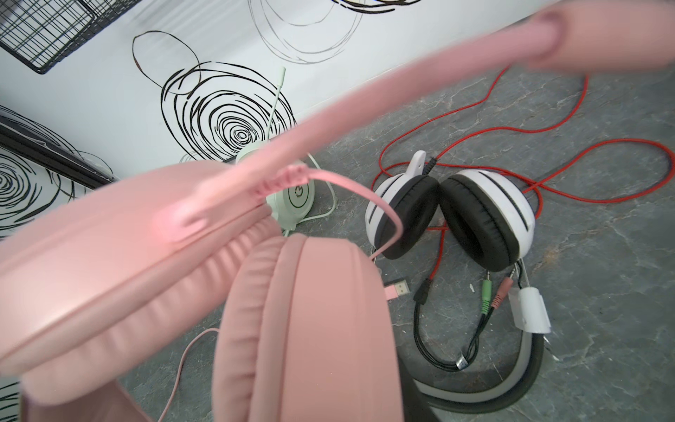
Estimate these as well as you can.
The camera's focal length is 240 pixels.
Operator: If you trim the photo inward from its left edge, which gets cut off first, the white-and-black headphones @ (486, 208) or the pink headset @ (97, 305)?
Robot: The pink headset.
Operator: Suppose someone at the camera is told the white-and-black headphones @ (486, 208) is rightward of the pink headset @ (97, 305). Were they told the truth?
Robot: Yes.
